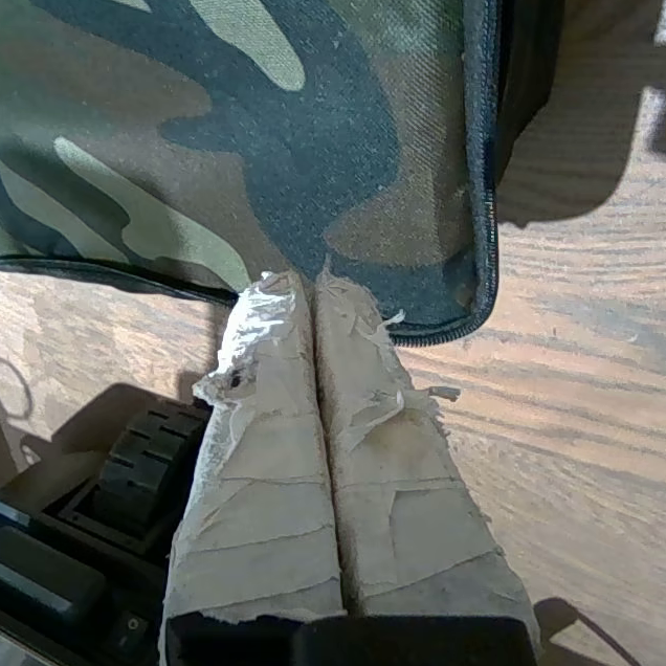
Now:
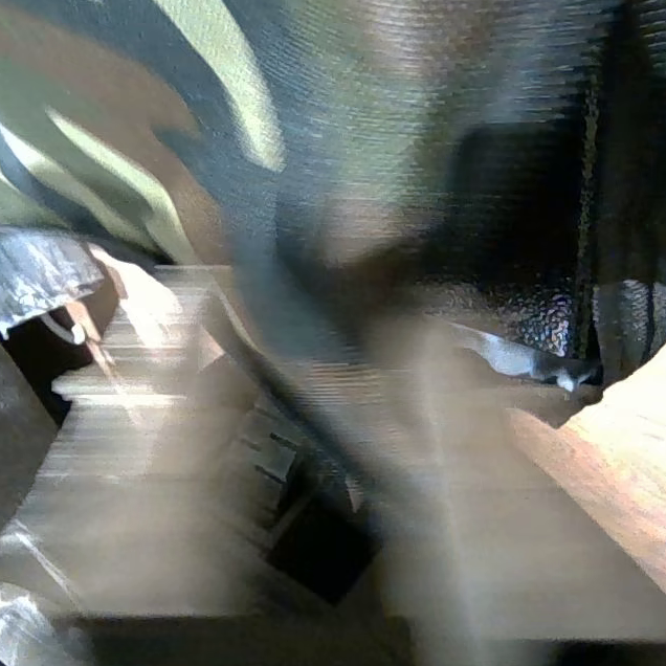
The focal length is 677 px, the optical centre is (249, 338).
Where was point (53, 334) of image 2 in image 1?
out of view
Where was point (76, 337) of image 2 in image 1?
out of view
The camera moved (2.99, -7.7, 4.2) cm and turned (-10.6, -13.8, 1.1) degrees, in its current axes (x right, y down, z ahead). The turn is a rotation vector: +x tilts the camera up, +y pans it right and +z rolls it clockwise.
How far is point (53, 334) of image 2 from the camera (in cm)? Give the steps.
In image 1: out of view, so can't triangulate
Depth ≈ 90.2 cm
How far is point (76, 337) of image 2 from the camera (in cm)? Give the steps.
In image 1: out of view, so can't triangulate
Depth ≈ 91.5 cm
